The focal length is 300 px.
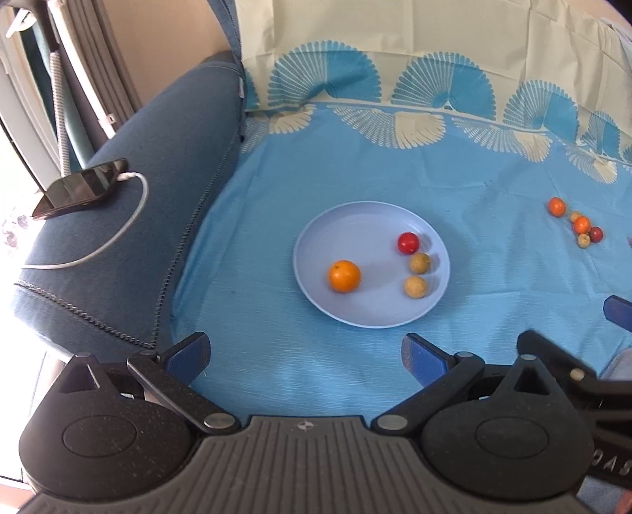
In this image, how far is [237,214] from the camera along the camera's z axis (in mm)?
440

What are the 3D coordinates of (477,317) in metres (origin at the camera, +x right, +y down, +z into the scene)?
(0.201, 0.064, 0.305)

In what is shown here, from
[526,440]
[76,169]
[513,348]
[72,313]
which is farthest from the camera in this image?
[76,169]

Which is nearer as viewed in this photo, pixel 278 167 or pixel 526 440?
pixel 526 440

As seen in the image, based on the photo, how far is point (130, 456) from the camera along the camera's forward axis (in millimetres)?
42

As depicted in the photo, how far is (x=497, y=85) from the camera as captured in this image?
491mm

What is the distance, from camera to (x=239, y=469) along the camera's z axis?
45 mm

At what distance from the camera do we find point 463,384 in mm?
73

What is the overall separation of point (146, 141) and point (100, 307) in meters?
0.24

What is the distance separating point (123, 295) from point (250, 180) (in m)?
0.29

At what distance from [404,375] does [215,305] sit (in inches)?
9.21

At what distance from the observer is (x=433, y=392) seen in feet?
0.23

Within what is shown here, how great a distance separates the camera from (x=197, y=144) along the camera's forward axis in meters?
0.41

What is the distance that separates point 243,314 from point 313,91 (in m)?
0.49

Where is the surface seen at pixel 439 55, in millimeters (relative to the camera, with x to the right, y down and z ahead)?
(289, -460, 480)

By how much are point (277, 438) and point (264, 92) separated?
25.77 inches

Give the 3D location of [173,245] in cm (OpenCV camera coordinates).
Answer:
(-17.5, -2.5, 35.3)

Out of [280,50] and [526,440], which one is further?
[280,50]

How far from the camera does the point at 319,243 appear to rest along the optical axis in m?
0.38

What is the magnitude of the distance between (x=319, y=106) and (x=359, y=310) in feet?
1.51

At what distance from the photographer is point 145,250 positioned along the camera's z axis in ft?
0.97

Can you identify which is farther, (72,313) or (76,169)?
(76,169)

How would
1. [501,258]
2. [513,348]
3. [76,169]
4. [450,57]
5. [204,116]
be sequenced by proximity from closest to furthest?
1. [513,348]
2. [501,258]
3. [204,116]
4. [450,57]
5. [76,169]
